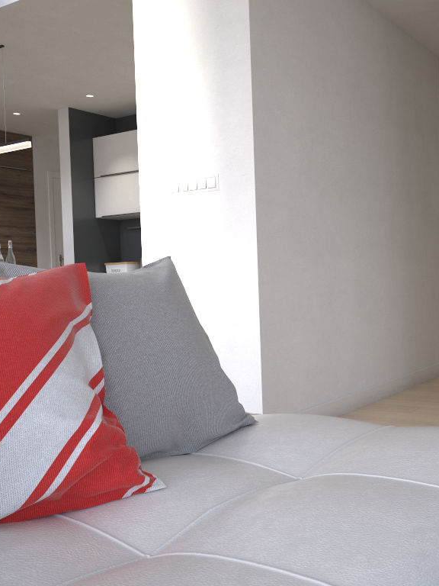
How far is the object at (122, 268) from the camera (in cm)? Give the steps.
Edge pixels: (105, 268), (140, 266)
Physical span ≈ 35.8 cm
Apparent span = √((140 − 105)² + (268 − 266)²) = 35 px
Focal length ≈ 680 px
Distance = focal length × physical span ÷ apparent span = 680 × 35.8 ÷ 35 = 695.5 cm
